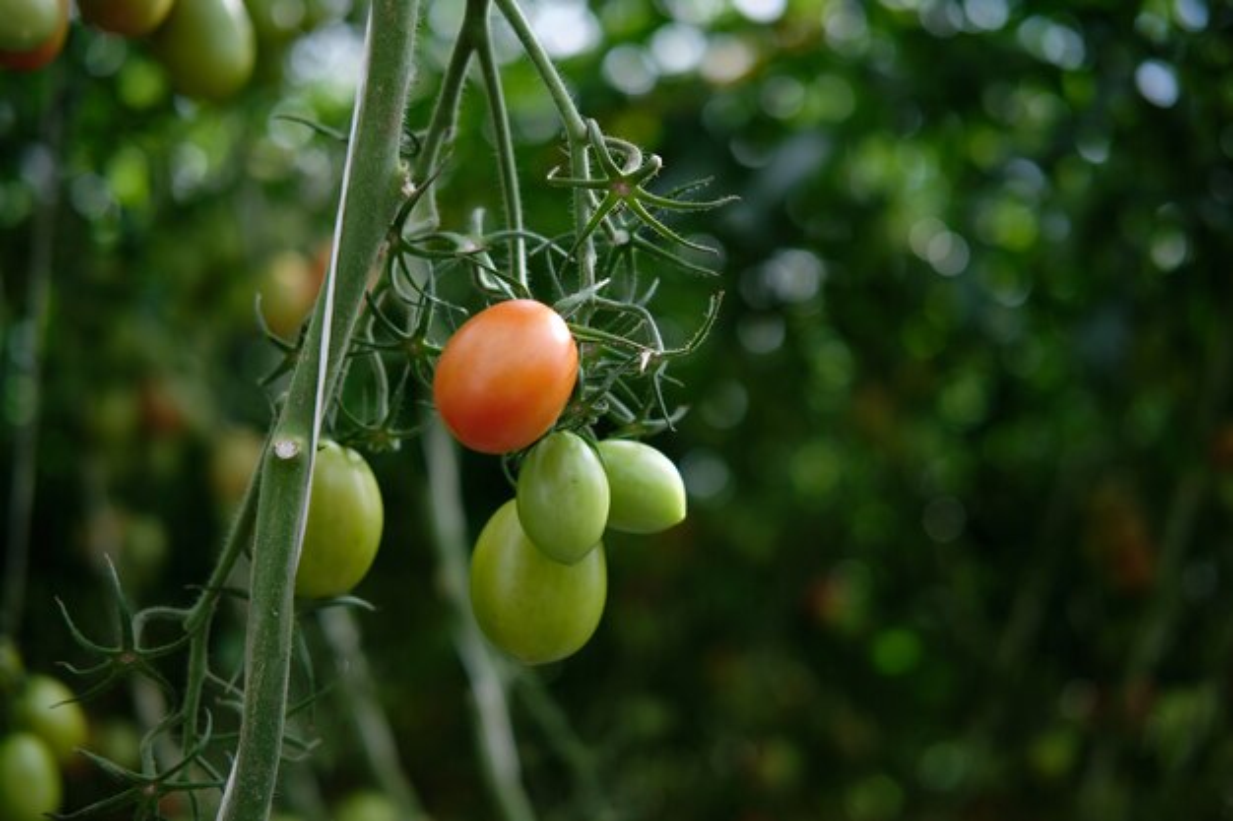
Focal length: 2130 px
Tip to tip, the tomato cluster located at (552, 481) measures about 9.4 centimetres.
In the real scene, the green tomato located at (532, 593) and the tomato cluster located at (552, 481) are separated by 4.2 centimetres, point to point.
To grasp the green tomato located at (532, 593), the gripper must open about 4.0 centimetres.
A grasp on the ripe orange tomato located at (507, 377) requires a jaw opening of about 4.1 centimetres.
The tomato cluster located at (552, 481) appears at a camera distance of 56.5 centimetres.
